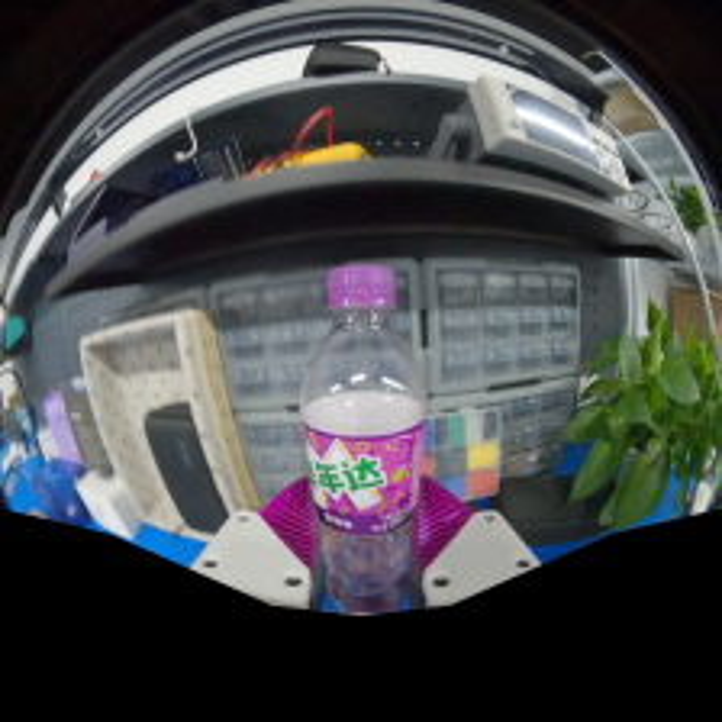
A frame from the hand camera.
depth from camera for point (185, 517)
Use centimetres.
32.2 centimetres
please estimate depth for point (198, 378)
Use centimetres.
27.9 centimetres
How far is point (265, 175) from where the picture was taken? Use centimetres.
18.3 centimetres
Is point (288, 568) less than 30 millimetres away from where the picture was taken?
nope
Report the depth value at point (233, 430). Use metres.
0.364 metres
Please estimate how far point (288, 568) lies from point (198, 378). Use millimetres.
273 millimetres
